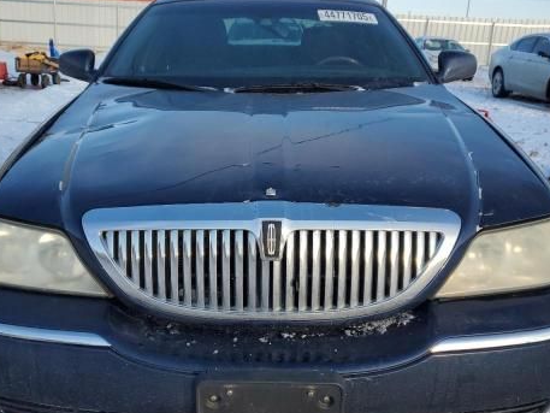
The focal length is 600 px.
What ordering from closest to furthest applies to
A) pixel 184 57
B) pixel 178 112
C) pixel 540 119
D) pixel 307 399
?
1. pixel 307 399
2. pixel 178 112
3. pixel 184 57
4. pixel 540 119

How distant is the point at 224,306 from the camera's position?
1.51m

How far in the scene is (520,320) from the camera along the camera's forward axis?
1549 mm

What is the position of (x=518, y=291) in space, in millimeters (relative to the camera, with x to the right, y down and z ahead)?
(647, 228, 1629)

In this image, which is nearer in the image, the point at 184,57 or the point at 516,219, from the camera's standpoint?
the point at 516,219

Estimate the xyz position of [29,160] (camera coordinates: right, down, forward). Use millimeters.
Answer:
(-762, -142, 1850)

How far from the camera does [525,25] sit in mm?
29447

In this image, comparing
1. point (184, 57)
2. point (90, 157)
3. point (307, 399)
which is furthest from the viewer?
point (184, 57)

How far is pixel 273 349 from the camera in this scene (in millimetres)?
1463

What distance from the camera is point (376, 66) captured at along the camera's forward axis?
9.54ft

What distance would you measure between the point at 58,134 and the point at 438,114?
1.36 meters

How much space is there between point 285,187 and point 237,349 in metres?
0.43

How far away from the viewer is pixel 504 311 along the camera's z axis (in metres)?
1.57

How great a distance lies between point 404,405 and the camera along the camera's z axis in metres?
1.48

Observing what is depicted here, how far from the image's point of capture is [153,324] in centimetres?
153

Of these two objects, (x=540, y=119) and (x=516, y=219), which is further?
(x=540, y=119)

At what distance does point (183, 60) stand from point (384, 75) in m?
0.95

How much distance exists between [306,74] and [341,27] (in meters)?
0.48

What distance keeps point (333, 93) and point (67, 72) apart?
1561 millimetres

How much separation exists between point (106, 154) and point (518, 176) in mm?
1222

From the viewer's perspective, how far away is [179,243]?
1.48m

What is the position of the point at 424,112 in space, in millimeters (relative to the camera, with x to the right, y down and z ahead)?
(552, -348, 2268)
